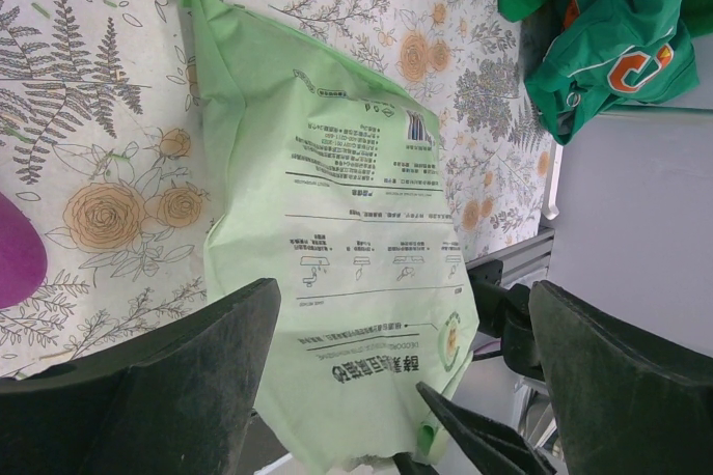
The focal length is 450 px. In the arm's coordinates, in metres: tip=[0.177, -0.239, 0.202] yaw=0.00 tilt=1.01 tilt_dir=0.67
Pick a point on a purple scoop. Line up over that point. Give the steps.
Purple scoop: pixel (6, 251)
Spot straight below the gripper: (150, 197)
Offset right in the picture ≈ -0.072 m
Offset up in the picture ≈ -0.010 m
Picture right, in the arm's axes = (cos(yaw), sin(yaw)) = (cos(0.00), sin(0.00)) = (1.000, 0.000)
Picture up, in the arm's axes = (-sin(yaw), cos(yaw)) = (0.000, 1.000)
Move = offset right · picture right + offset up · picture up = -0.072 · (1.000, 0.000) + (-0.010) · (0.000, 1.000) = (-0.072, -0.010) m
Goal = tip + move = (0.177, -0.239) + (-0.072, -0.010) = (0.105, -0.249) m
Length of the move = √((-0.072)² + (-0.010)²) = 0.073 m
Lined up before moving (within 0.02 m)? 0.073 ≥ 0.02, so no
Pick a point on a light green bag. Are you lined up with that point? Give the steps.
Light green bag: pixel (322, 140)
Spot straight below the gripper: (150, 197)
Offset right in the picture ≈ 0.085 m
Offset up in the picture ≈ 0.030 m
Picture right, in the arm's axes = (cos(yaw), sin(yaw)) = (cos(0.00), sin(0.00)) = (1.000, 0.000)
Picture up, in the arm's axes = (-sin(yaw), cos(yaw)) = (0.000, 1.000)
Move = offset right · picture right + offset up · picture up = 0.085 · (1.000, 0.000) + 0.030 · (0.000, 1.000) = (0.085, 0.030) m
Goal = tip + move = (0.177, -0.239) + (0.085, 0.030) = (0.262, -0.209) m
Length of the move = √(0.085² + 0.030²) = 0.090 m
Lined up (within 0.02 m)? 0.090 ≥ 0.02, so no
